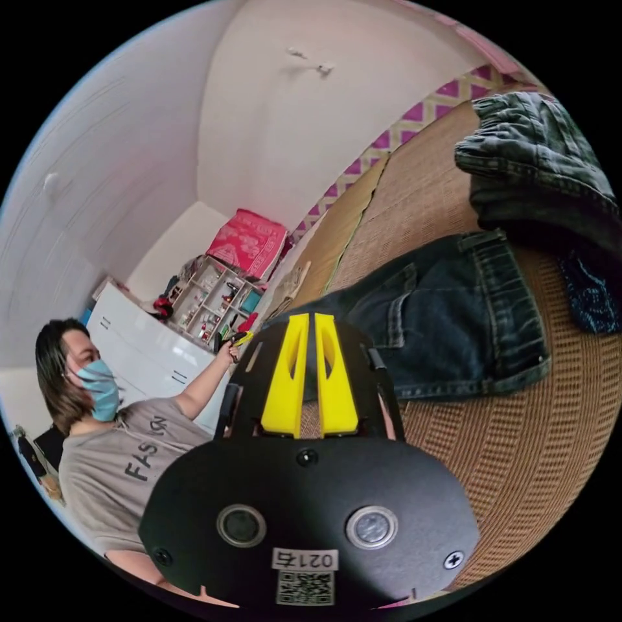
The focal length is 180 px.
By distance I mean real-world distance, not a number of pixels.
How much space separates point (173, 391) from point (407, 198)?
2563 millimetres

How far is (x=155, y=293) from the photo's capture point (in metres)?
2.120

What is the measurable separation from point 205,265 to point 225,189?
1132 millimetres

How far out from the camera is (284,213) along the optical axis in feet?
7.098

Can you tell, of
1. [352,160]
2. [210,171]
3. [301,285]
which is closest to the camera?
[301,285]

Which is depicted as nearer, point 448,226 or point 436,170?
point 448,226

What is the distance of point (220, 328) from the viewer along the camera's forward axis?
2425mm

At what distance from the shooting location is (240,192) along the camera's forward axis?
6.719ft

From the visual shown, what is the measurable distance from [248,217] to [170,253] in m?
1.356

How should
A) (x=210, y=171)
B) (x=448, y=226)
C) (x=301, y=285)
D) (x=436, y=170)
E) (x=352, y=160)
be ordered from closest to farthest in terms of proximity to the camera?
(x=448, y=226) → (x=436, y=170) → (x=301, y=285) → (x=352, y=160) → (x=210, y=171)

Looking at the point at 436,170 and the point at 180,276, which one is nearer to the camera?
the point at 436,170

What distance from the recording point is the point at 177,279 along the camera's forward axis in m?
2.151

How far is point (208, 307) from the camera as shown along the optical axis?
2.340 meters

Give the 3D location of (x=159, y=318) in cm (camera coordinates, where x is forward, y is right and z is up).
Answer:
(181.9, -190.9, -2.1)

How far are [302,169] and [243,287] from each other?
5.585 feet

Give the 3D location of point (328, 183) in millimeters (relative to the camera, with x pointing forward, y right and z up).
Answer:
(1565, 158, 1326)

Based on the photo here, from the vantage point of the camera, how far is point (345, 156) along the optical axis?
1241 millimetres

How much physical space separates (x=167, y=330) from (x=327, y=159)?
2431 millimetres

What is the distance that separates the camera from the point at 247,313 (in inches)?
99.25

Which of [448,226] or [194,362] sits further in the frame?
[194,362]

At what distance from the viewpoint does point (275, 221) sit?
7.759 feet

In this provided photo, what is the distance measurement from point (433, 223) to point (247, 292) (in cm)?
253.9

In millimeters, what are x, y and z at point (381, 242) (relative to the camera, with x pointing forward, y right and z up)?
(451, 184, 197)
